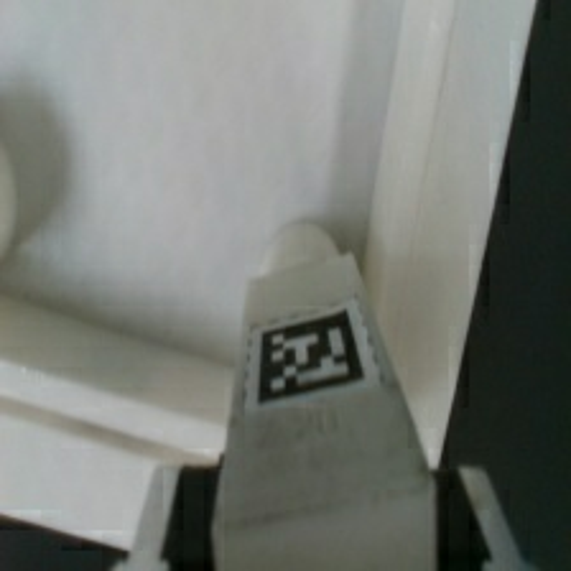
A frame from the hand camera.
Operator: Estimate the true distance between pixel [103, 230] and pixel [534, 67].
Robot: 14.5 centimeters
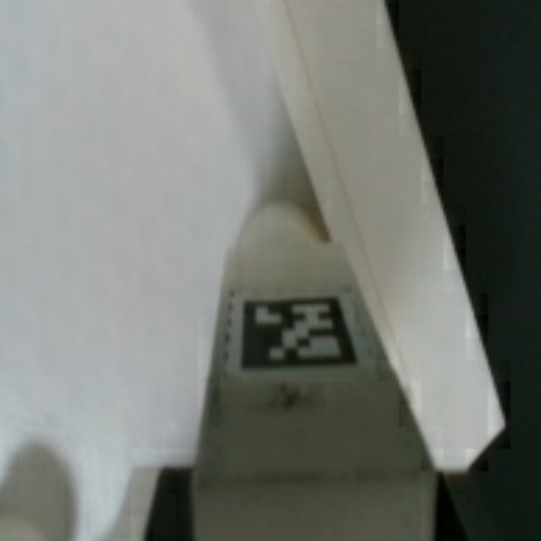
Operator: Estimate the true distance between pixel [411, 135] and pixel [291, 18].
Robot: 3.4 centimeters
